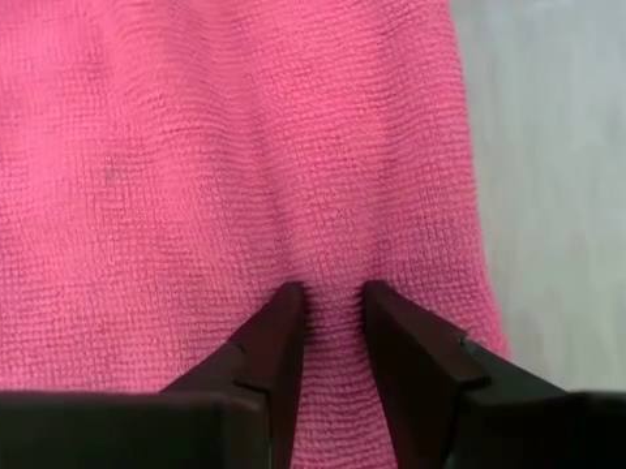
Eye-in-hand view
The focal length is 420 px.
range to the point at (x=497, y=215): 0.108 metres
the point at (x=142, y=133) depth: 0.100 metres
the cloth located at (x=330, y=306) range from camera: 0.101 metres
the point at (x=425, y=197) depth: 0.100 metres
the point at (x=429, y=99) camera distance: 0.101 metres
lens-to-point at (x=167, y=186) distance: 0.100 metres
